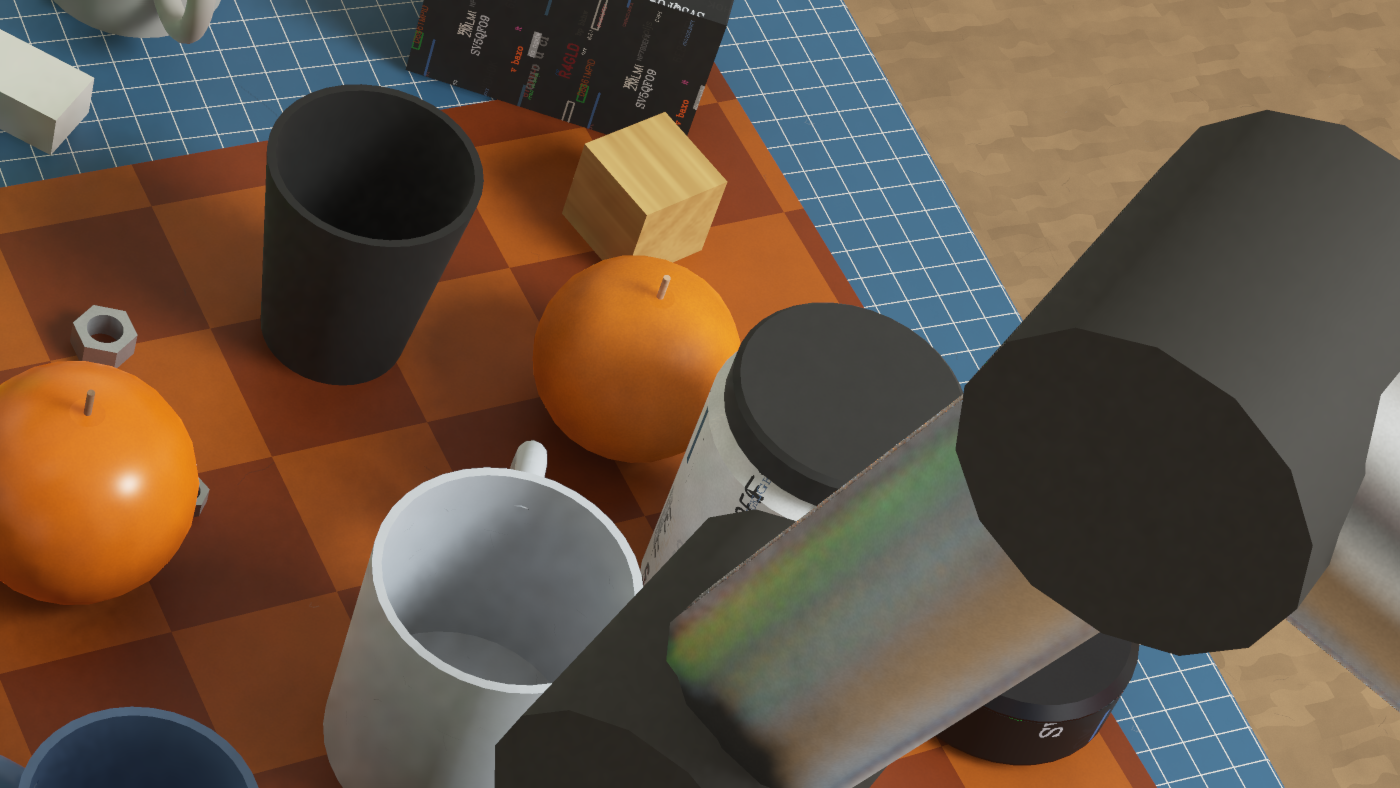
* **the cube at [644, 192] real width (centimetres):** 5.4
* **the cup at [367, 190] width (centimetres):** 6.6
